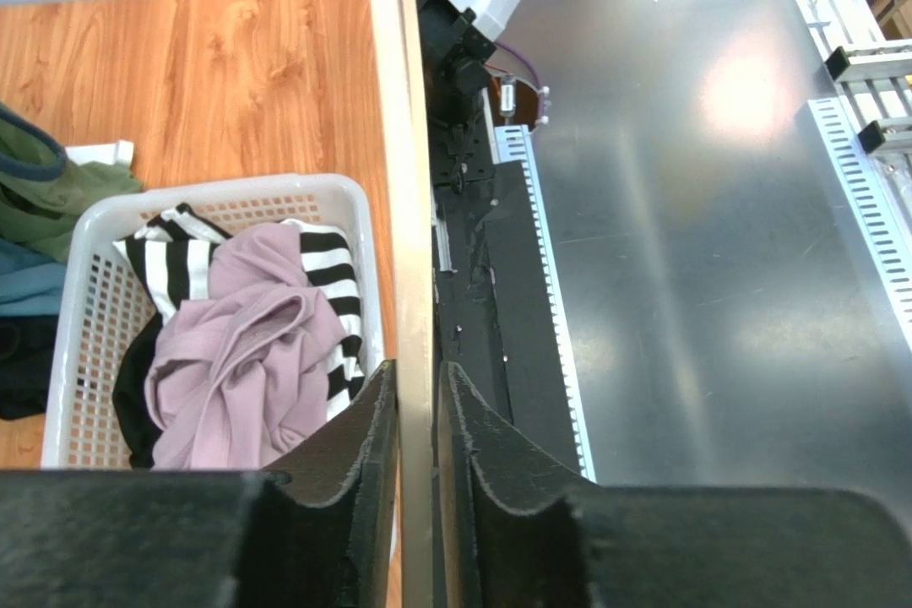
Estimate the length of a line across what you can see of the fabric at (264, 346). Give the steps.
True span ≈ 13.8 cm
Edge pixels: (156, 346), (335, 346)
Span in the image = 335 - 156 = 179 px
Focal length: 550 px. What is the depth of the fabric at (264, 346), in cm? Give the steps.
Distance from the camera = focal length · true span / span in the image = 550 · 13.8 / 179 = 42.4 cm
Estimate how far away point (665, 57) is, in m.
0.674
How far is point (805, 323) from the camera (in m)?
0.553
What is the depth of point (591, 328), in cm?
55.4
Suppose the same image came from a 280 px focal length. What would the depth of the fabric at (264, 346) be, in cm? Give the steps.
Distance from the camera = focal length · true span / span in the image = 280 · 13.8 / 179 = 21.6 cm
